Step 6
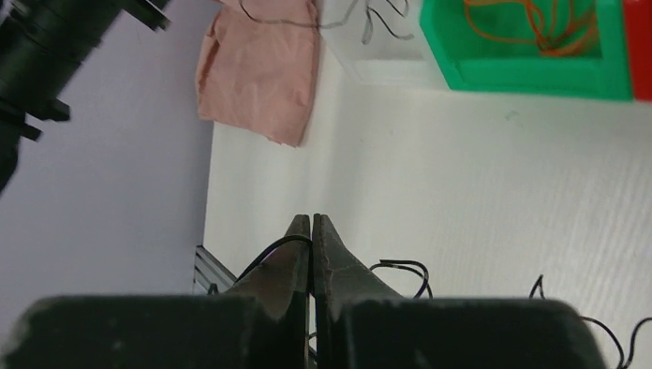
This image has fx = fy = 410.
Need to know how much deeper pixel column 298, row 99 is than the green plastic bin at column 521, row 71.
~10.1 inches.
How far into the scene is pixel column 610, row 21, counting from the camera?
~7.7 inches.
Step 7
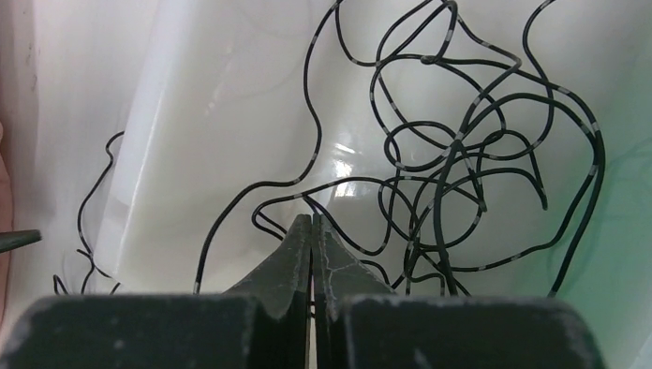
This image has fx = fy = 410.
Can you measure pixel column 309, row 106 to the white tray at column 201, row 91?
~2.0 inches.
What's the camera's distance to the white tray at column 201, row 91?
~6.9 inches.
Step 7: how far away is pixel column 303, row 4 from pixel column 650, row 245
~5.8 inches.
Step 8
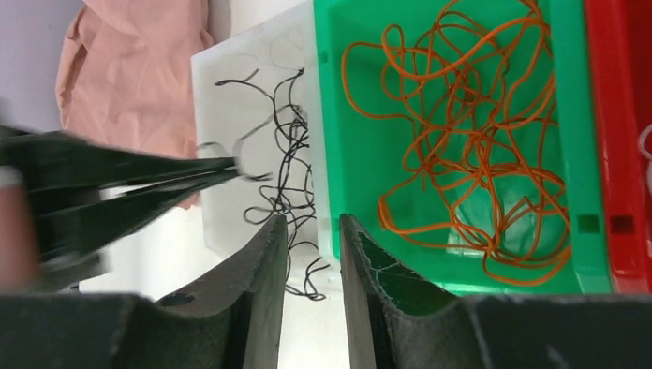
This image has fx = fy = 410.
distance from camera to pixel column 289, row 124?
~13.4 inches.
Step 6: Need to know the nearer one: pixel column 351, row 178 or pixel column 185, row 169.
Pixel column 351, row 178.
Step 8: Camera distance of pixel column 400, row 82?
~9.3 inches.
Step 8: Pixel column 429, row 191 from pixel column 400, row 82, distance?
~2.7 inches.
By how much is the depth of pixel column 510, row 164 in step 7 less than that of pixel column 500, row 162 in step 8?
3.2 inches.
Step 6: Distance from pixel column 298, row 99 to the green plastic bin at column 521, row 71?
~12.0 inches.
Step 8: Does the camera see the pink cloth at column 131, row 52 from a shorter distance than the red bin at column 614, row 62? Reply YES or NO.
NO.
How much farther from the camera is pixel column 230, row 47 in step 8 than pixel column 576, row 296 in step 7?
5.1 inches.
